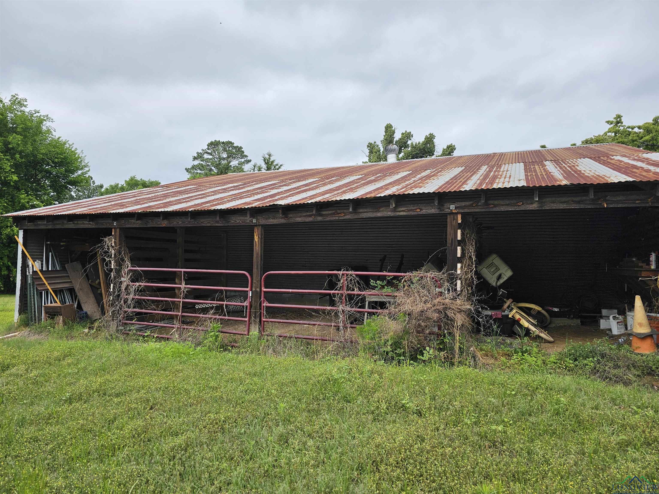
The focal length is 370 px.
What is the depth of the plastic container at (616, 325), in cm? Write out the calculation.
Endpoints: (615, 314), (619, 334)
Real size ≈ 37.0 cm
Size in the image = √((619 - 615)² + (334 - 314)²) = 20 px
Distance from the camera = focal length × real size / size in the image = 370 × 37.0 / 20 = 684.5 cm
